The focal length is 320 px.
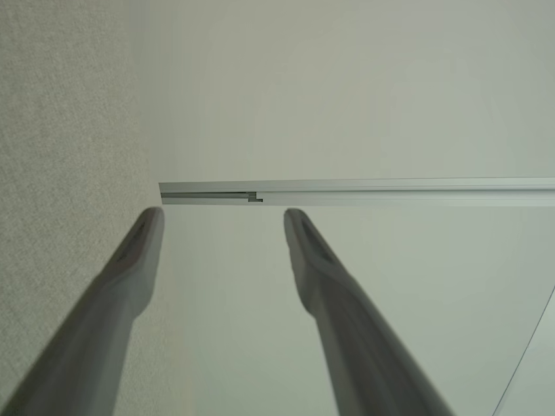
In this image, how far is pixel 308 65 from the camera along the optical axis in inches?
24.71

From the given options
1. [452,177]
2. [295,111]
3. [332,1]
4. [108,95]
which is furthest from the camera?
[452,177]

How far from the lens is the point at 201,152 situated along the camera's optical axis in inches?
27.55

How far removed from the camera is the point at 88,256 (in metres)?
0.218

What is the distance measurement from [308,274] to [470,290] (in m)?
0.974

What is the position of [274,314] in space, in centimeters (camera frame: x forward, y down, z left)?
(93.8, 30.6, 1.0)

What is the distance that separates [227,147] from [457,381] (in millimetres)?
1018

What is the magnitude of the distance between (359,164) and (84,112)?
0.605 metres

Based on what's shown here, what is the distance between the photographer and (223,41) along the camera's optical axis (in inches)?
23.48

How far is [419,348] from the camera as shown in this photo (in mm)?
990

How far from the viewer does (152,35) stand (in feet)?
1.912

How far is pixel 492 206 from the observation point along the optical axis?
79.0 centimetres

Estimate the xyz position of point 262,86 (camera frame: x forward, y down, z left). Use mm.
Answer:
(640, -245, 31)

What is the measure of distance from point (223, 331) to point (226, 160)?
21.57 inches

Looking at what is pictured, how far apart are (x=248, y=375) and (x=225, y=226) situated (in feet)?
1.869

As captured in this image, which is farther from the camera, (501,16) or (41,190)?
(501,16)

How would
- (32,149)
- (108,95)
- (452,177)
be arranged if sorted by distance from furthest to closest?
(452,177), (108,95), (32,149)

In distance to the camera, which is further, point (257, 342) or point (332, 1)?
point (257, 342)

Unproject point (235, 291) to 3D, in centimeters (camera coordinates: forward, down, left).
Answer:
(89.6, 23.4, 11.8)

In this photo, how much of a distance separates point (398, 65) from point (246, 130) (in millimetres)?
318

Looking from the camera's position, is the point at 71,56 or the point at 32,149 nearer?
the point at 32,149

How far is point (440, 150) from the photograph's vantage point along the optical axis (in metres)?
0.721

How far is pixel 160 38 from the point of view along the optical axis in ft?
1.925
